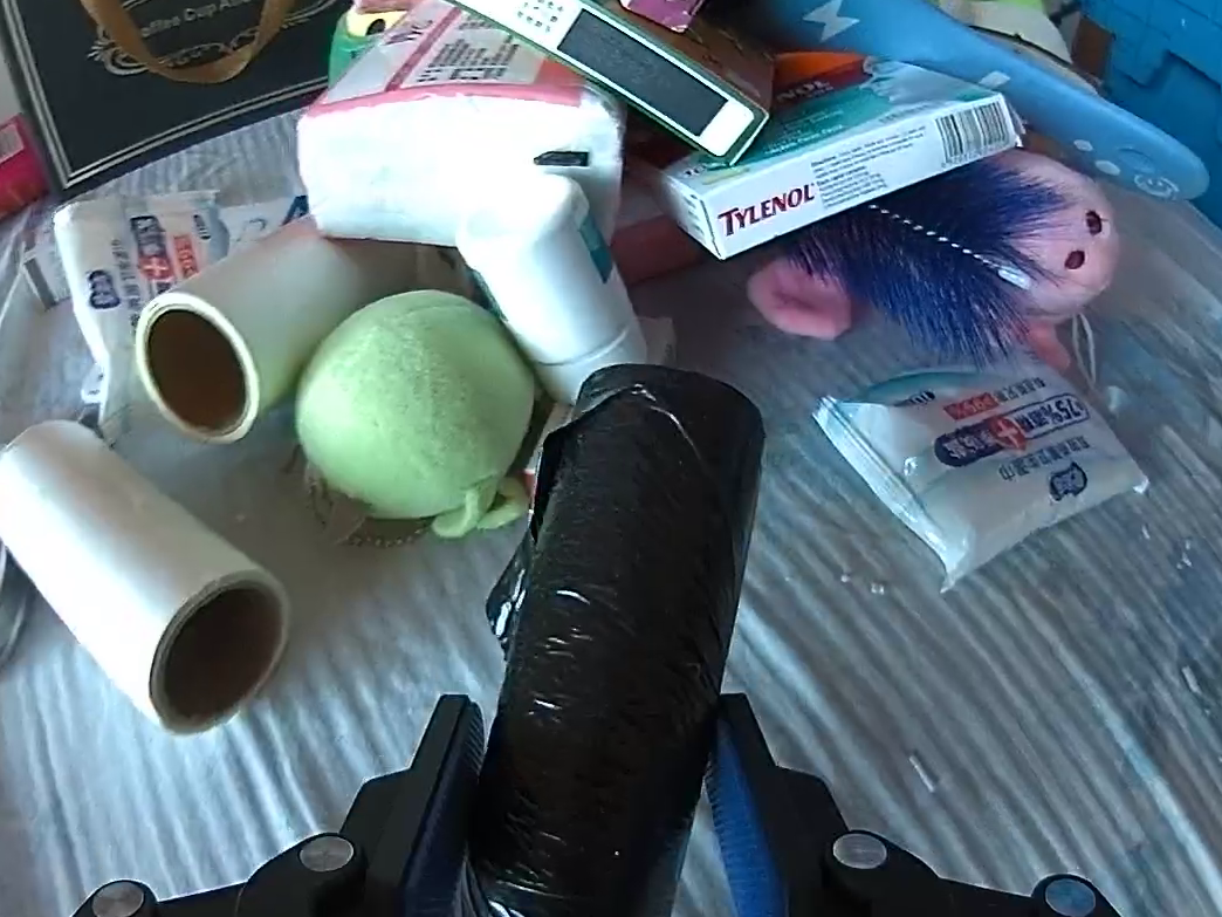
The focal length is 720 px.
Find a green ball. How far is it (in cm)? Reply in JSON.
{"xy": [417, 399], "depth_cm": 17.3}
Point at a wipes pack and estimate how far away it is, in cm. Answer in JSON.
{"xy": [975, 458], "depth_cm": 19.9}
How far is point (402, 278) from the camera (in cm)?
21.5
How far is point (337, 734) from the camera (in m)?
0.17
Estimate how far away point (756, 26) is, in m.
0.20
